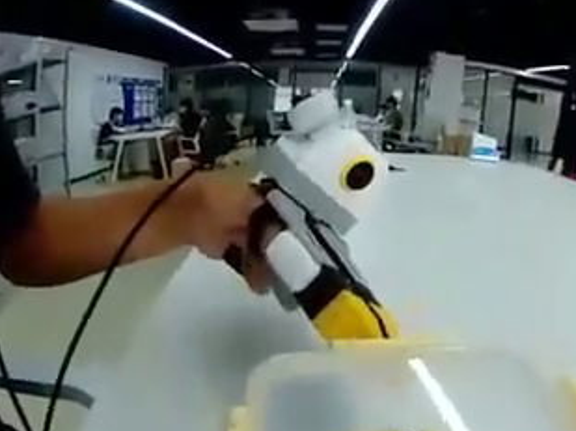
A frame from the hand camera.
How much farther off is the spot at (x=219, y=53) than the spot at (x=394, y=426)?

Roughly 591.3 cm.

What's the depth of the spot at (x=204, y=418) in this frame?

Roughly 23.6 cm.

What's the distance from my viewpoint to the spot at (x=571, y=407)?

Roughly 19.8 cm.

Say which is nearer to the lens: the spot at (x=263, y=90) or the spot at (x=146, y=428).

The spot at (x=146, y=428).

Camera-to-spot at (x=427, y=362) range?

Roughly 27.7 cm.

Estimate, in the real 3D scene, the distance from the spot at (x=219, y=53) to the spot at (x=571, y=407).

Roughly 671.9 cm.

